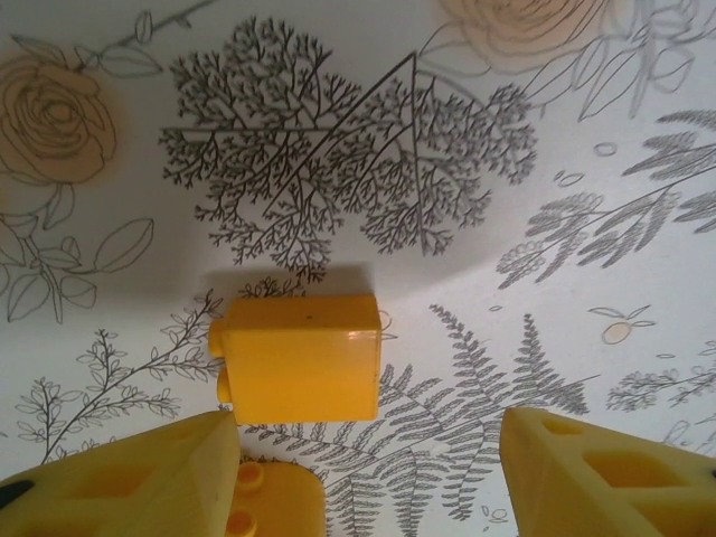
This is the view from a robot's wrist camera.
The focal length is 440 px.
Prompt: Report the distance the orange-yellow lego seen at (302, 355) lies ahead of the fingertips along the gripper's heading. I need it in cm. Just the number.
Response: 1.8

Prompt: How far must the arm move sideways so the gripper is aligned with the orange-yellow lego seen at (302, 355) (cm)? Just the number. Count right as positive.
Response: -1.6

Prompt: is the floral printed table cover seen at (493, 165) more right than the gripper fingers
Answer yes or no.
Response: Yes.

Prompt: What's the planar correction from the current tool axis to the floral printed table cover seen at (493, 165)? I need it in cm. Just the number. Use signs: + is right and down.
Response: [3.0, -4.9]

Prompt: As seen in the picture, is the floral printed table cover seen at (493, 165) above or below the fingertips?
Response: Above.

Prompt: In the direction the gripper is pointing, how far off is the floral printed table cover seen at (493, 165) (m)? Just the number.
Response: 0.036

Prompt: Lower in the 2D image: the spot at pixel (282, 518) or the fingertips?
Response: The spot at pixel (282, 518).

